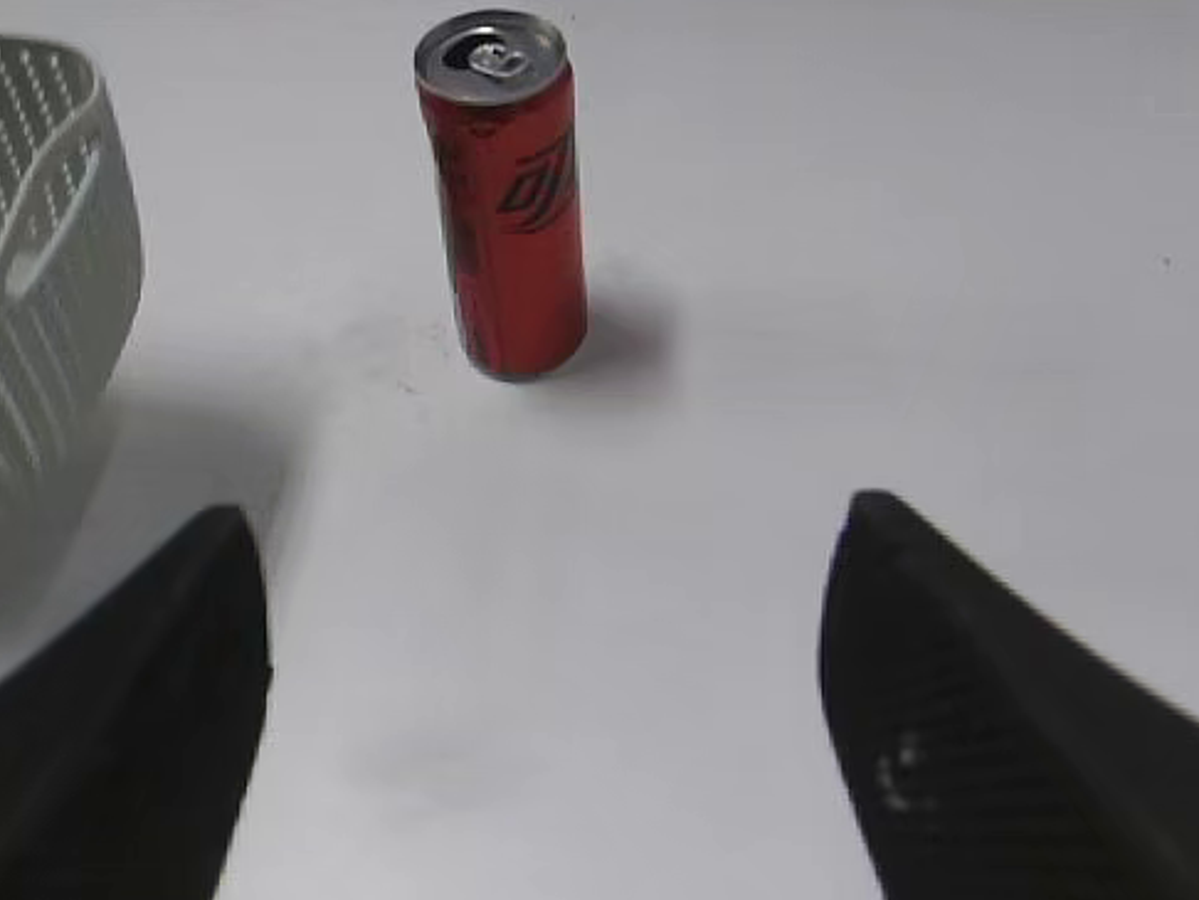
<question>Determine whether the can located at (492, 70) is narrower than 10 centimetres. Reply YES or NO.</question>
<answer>YES</answer>
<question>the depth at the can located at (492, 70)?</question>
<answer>15.9 inches</answer>
